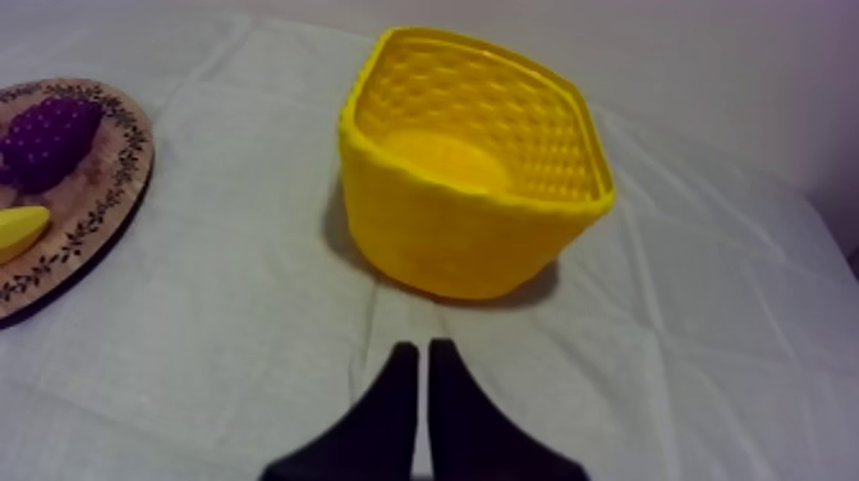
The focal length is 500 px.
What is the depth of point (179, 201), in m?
0.336
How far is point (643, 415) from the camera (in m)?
0.321
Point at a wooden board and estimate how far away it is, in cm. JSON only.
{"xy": [93, 200], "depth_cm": 30.1}
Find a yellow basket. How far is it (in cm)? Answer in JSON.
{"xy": [460, 211], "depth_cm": 27.2}
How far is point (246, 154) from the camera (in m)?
0.390
